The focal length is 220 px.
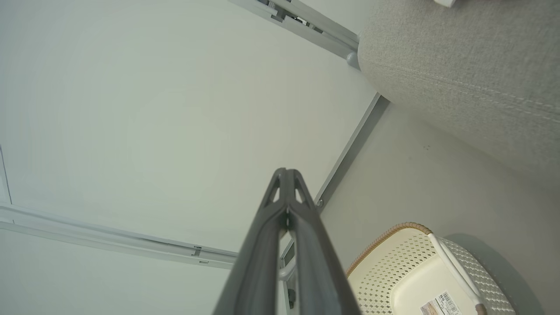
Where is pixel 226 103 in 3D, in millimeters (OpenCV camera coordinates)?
(-172, -181, 705)

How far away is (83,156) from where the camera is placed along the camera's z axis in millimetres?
733

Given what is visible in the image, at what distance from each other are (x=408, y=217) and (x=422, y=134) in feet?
0.782

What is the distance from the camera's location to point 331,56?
0.668 metres

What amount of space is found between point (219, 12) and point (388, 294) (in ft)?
2.831

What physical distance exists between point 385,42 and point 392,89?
0.231ft

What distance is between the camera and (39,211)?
808 mm

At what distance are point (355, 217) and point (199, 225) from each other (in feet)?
2.120

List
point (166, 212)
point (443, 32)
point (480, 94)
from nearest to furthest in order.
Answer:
point (480, 94)
point (443, 32)
point (166, 212)

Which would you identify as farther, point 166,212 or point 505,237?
point 166,212

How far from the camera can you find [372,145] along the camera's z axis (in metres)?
0.792

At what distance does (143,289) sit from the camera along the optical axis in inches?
28.60

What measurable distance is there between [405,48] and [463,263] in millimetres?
339

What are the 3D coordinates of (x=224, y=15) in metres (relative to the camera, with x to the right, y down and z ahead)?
(-0.153, -0.401, 0.593)

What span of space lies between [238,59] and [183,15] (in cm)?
18.3

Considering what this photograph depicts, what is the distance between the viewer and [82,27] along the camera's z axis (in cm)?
56.2

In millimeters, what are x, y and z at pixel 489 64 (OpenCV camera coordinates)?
(176, -79, 171)

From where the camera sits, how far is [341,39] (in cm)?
65.0

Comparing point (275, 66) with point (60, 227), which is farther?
point (60, 227)

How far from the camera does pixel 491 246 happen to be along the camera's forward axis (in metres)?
0.384

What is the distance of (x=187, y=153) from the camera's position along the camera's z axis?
771 millimetres

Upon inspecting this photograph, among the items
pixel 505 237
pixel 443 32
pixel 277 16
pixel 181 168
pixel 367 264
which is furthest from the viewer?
pixel 181 168

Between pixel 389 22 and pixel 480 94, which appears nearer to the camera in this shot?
pixel 480 94
